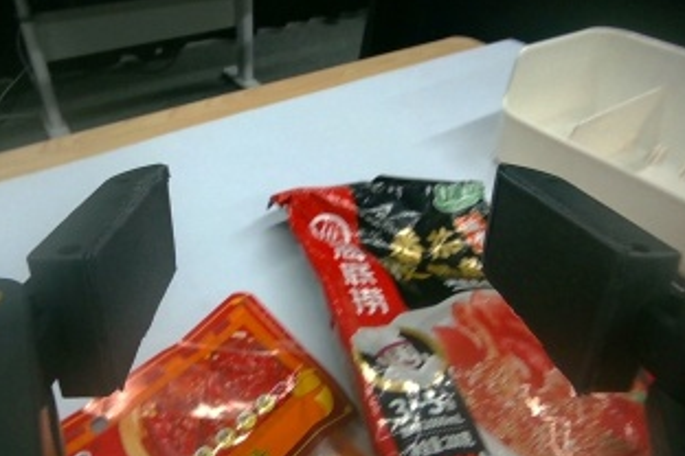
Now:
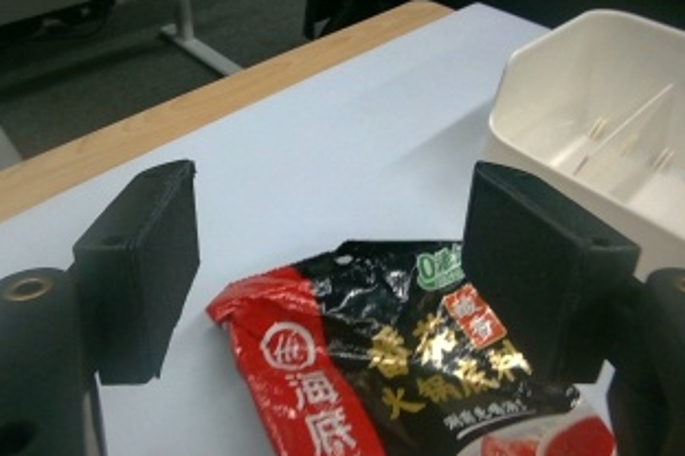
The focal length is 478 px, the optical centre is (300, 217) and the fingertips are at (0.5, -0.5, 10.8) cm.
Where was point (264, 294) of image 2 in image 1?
[316, 192]
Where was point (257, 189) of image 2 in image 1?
[310, 146]
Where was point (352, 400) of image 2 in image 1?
[376, 263]
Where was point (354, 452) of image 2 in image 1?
[374, 286]
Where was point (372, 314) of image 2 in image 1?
[396, 221]
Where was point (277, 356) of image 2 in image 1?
[322, 233]
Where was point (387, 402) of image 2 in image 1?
[403, 271]
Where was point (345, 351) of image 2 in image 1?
[374, 238]
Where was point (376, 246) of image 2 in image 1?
[404, 180]
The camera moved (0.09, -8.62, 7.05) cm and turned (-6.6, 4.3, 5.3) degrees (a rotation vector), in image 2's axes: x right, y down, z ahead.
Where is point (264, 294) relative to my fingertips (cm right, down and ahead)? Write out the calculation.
Same point in image 1: (316, 192)
Lens distortion: small
With the camera's turn undone = (316, 192) rotated by (6.6, -4.3, -5.3) degrees = (275, 137)
Parallax in y = 137 − 294 = -157 px
Pixels from centre = 137 − 217 = -80 px
Depth = (focal length × move down − pixels from centre × move ahead) ÷ parallax = (478 × (-8.62) − (-80) × 7.05) ÷ (-157) = (-4120.36 − (-564)) ÷ (-157) = -3556.36 ÷ (-157) = 22.7 cm
Right of the camera = (x − centre x) × depth ÷ focal length = (264 − 300) × 22.7 ÷ 478 = -1.7 cm
Down from the camera = (y − centre y) × depth ÷ focal length = (294 − 217) × 22.7 ÷ 478 = 3.7 cm
From the fingertips = (right, down, depth) − fingertips = (-1.7, 3.7, 22.7) − (0.5, -0.5, 10.8) = (-2.2, 4.2, 11.9) cm
Between the fingers? no
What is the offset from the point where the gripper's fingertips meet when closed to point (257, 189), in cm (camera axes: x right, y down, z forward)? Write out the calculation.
Same point in image 1: (310, 146)
Lens distortion: small
With the camera's turn undone = (310, 146) rotated by (6.6, -4.3, -5.3) degrees = (265, 89)
Parallax in y = 89 − 189 = -100 px
Pixels from centre = 89 − 217 = -128 px
Depth = (focal length × move down − pixels from centre × move ahead) ÷ parallax = (478 × (-8.62) − (-128) × 7.05) ÷ (-100) = (-4120.36 − (-902.4)) ÷ (-100) = -3217.96 ÷ (-100) = 32.2 cm
Right of the camera = (x − centre x) × depth ÷ focal length = (257 − 300) × 32.2 ÷ 478 = -2.9 cm
Down from the camera = (y − centre y) × depth ÷ focal length = (189 − 217) × 32.2 ÷ 478 = -1.9 cm
From the fingertips = (right, down, depth) − fingertips = (-2.9, -1.9, 32.2) − (0.5, -0.5, 10.8) = (-3.4, -1.4, 21.4) cm
Between the fingers? no
